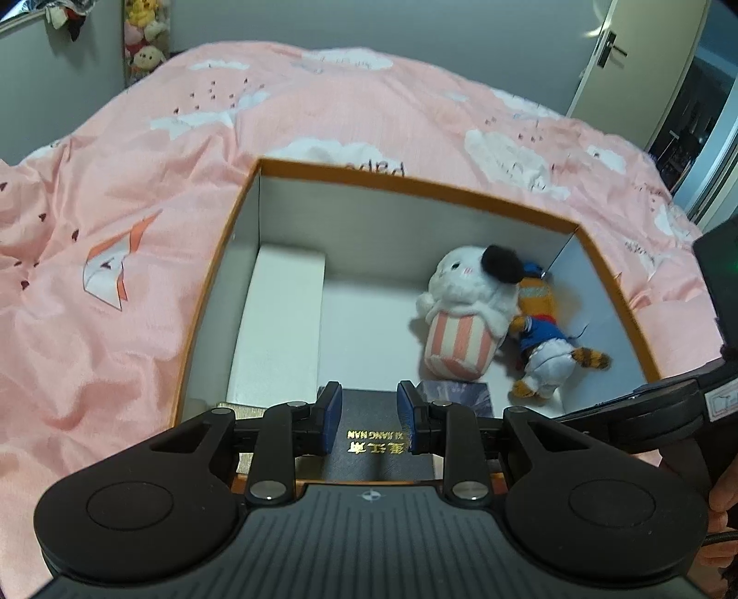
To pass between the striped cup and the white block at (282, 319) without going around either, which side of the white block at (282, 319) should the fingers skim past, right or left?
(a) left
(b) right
b
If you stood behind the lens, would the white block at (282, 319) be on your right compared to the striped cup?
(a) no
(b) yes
a
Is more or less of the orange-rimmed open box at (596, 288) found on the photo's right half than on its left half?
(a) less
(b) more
b
